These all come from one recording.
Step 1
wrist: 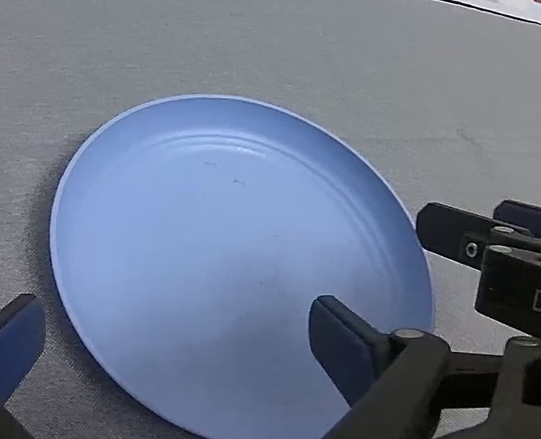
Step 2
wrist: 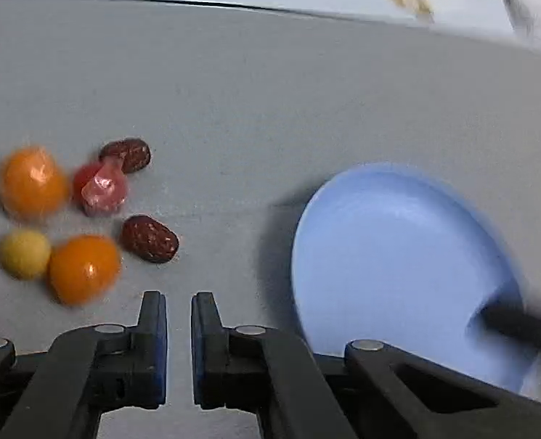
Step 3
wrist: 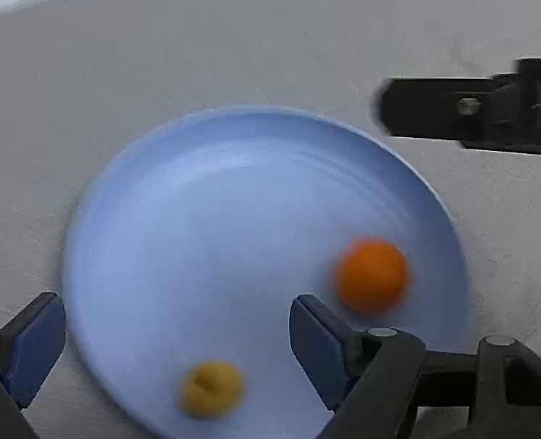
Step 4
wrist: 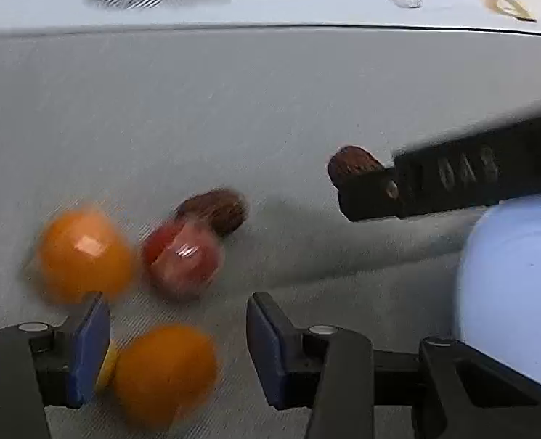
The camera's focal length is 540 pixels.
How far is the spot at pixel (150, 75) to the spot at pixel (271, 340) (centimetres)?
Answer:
24.8 centimetres
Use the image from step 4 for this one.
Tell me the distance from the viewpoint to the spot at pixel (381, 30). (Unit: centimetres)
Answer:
41.3 centimetres
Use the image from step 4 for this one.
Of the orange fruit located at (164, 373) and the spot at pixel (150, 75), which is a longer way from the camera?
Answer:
the spot at pixel (150, 75)
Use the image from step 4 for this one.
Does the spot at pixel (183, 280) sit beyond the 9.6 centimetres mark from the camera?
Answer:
yes
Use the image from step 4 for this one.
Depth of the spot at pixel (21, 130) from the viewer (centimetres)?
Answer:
26.6 centimetres
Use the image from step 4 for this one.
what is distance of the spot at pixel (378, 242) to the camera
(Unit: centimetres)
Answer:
27.2 centimetres
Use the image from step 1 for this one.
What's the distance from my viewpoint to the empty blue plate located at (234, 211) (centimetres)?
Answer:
29.5 centimetres
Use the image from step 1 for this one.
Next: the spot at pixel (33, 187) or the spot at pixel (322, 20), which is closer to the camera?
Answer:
the spot at pixel (33, 187)
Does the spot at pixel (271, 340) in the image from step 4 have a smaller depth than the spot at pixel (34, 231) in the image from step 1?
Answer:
yes
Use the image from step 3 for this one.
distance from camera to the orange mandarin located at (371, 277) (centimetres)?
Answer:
25.9 centimetres
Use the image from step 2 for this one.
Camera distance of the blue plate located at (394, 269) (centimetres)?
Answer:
37.1 centimetres
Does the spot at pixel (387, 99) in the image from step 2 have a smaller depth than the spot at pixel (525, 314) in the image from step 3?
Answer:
no
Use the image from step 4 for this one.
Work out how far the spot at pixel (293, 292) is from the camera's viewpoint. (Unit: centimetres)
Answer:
24.4 centimetres
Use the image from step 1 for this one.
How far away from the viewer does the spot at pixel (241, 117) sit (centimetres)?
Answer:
31.8 centimetres
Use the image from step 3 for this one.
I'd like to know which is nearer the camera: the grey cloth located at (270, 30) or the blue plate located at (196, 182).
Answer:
the blue plate
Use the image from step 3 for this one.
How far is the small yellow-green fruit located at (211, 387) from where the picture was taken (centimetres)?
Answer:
23.0 centimetres
